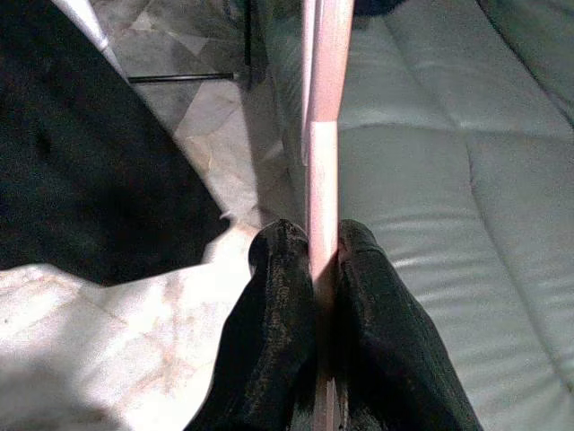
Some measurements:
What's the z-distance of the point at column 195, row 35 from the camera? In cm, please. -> 110.5 cm, roughly.
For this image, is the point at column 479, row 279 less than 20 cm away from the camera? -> No
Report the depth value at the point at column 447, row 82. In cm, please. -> That's 60.1 cm.
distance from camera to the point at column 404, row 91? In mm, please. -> I'd estimate 558 mm.
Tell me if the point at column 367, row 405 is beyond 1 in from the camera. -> Yes
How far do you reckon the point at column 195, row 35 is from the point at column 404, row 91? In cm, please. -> Straight line: 80.5 cm.
